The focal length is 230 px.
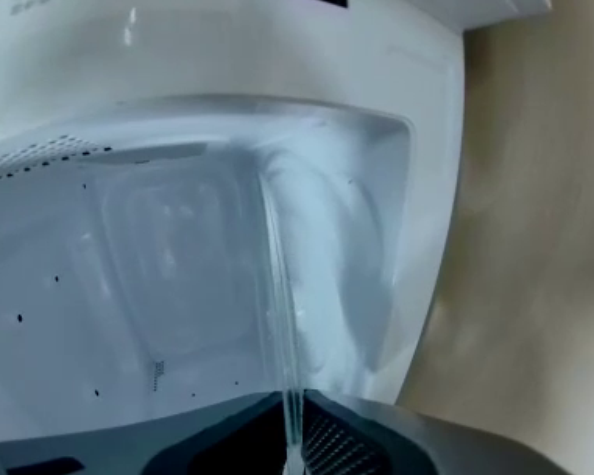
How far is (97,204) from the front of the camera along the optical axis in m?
0.193

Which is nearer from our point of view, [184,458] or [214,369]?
[184,458]

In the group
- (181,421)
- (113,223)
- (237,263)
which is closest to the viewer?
(181,421)

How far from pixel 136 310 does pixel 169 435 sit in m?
0.267

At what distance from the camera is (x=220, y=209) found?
244 millimetres

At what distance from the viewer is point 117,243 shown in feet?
0.696

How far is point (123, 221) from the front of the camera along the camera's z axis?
8.34 inches

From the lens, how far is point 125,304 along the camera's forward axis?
24.7 centimetres

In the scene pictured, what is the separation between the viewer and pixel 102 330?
0.191m

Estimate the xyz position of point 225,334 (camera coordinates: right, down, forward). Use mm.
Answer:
(-108, 142, 322)

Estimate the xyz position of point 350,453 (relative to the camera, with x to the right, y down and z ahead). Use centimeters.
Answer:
(1.9, 7.6, 6.1)

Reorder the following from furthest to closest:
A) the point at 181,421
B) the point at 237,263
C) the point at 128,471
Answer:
the point at 237,263, the point at 181,421, the point at 128,471

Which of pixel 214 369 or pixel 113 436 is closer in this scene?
pixel 113 436

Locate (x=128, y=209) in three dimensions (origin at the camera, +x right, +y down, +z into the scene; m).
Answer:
(-0.169, -0.033, 0.211)

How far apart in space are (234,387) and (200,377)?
0.054 metres

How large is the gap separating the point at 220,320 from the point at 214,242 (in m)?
0.129

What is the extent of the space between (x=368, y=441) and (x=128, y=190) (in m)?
0.269

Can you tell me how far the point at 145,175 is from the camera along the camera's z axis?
21.0 cm

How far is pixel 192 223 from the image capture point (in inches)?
9.41

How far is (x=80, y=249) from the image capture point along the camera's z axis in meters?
0.184

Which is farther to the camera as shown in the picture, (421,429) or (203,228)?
(203,228)

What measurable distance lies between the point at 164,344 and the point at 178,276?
0.382 ft

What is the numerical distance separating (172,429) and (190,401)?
0.285 metres
